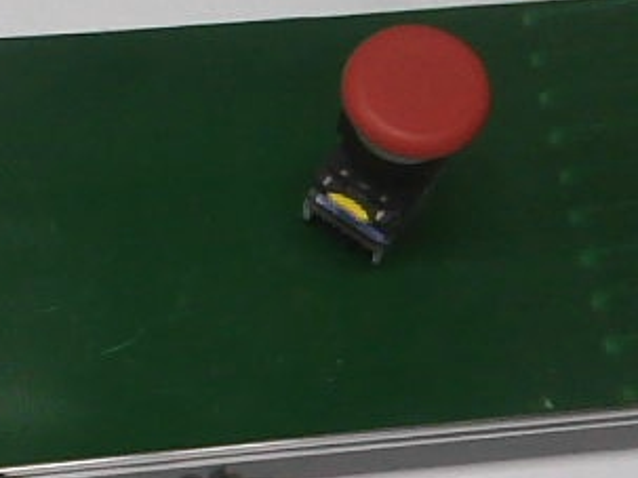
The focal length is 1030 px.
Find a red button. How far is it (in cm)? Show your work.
Position in the image: (415, 83)
Opposite edges: (342, 93), (489, 93)
Span in pixels = 489 − 342 = 147 px
Actual span ≈ 3.6 cm
Distance from the camera = focal length × actual span ÷ span in pixels = 1030 × 3.6 ÷ 147 = 25.2 cm
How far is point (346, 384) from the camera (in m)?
0.316
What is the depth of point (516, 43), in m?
0.358
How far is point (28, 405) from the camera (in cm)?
31.0
